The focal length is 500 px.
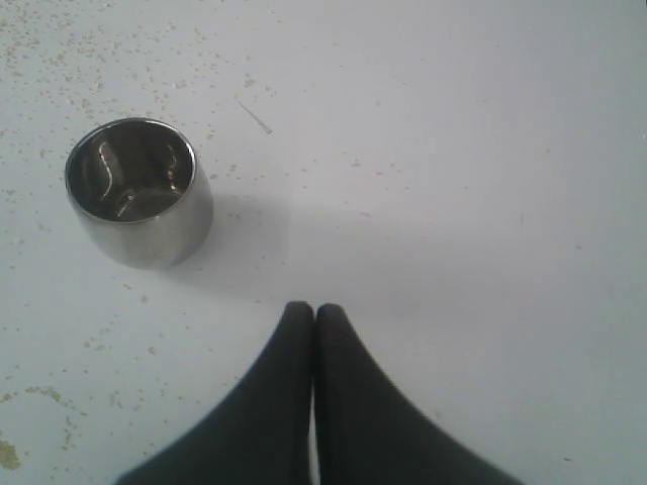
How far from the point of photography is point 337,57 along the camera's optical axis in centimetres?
46.0

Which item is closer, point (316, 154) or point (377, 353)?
point (377, 353)

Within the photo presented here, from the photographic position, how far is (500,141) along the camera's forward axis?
0.420 m

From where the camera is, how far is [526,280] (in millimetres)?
359

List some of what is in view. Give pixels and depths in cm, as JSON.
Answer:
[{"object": "small steel cup", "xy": [137, 191], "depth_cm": 35.5}]

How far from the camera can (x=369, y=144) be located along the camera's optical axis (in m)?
0.412

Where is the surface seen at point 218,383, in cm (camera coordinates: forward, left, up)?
(31.4, 6.6, -10.0)

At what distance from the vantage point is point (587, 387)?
32.4 cm

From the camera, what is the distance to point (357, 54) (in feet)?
1.519

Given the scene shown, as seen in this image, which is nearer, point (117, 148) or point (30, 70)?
point (117, 148)

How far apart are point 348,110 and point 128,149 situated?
0.188 m

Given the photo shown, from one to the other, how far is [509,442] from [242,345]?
0.176 metres

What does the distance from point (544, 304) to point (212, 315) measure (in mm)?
229

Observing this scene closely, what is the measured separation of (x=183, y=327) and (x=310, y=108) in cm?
21.1

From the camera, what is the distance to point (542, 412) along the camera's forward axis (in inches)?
12.41

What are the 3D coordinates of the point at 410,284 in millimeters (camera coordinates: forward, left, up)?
(353, -62, -42)

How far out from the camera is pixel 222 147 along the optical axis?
1.321 ft

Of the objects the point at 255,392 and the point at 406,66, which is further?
the point at 406,66
